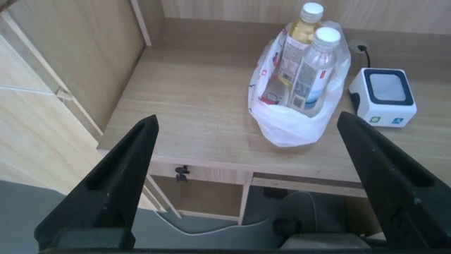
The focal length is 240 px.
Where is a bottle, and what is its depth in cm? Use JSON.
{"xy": [318, 61], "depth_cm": 38.0}
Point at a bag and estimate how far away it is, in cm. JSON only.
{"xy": [290, 129], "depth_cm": 42.5}
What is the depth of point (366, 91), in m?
0.48
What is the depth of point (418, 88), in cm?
56.2
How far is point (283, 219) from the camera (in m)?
1.08
